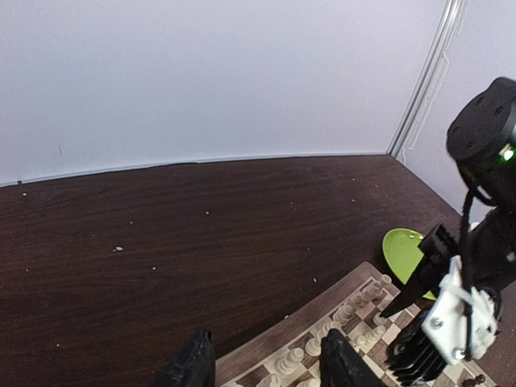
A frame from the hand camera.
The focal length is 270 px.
How far forward, along the gripper's axis, is the board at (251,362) from the tips of the jaws?
7.3 cm
How far forward, along the gripper's axis, is the green plate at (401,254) from the tips of the jaws?
27.2 cm
My hand camera: how far up or down to the board from my aim?
13.3 cm down
Left or right: where is the board relative to the jaws?
Left
